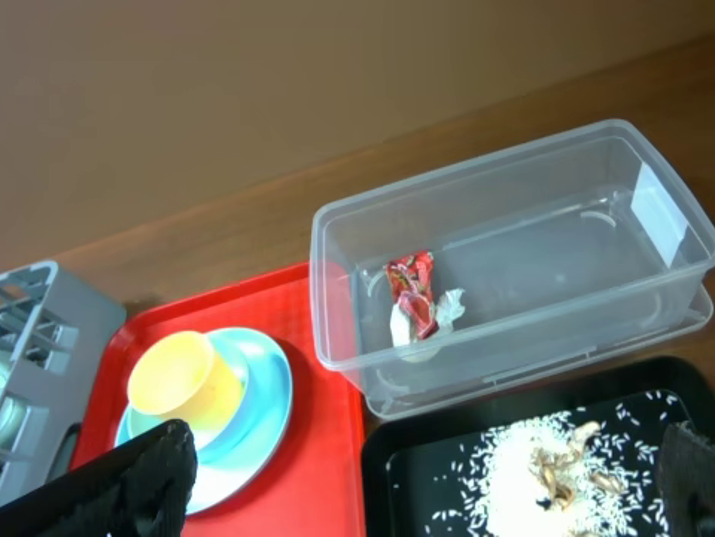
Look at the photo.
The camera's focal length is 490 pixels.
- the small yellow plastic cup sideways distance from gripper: Left 20.2cm.
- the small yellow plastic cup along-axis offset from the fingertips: 24.7cm.
